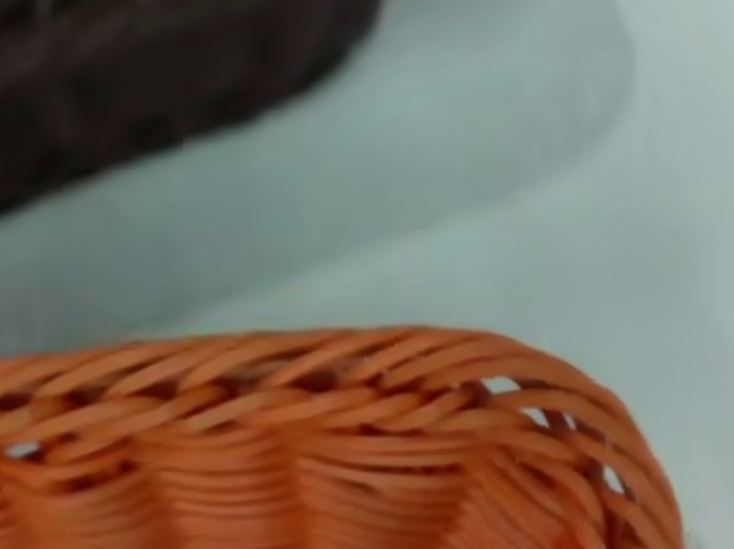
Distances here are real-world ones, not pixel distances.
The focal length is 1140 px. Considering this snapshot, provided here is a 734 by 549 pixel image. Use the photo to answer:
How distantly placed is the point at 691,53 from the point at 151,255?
0.14m

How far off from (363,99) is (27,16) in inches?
4.53

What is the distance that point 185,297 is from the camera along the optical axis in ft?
0.93

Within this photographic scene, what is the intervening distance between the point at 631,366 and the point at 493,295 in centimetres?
3.7

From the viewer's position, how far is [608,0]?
0.988 feet

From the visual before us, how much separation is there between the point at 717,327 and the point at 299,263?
0.10 meters

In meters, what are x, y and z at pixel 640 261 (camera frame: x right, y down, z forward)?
(0.066, -0.003, 0.283)

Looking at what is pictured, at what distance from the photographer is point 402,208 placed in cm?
28.9

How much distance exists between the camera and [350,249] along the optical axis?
286 millimetres

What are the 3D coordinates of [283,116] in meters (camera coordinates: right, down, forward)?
(-0.021, -0.041, 0.295)

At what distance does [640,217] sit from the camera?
0.29 meters

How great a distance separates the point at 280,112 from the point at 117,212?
0.160 ft

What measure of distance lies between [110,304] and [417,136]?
0.09m

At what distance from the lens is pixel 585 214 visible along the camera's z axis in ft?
0.94

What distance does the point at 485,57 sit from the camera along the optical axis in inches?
11.73

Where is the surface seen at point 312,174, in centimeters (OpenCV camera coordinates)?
(-1.4, -2.5, 29.1)

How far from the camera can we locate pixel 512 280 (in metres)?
0.28

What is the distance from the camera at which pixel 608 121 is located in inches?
11.52
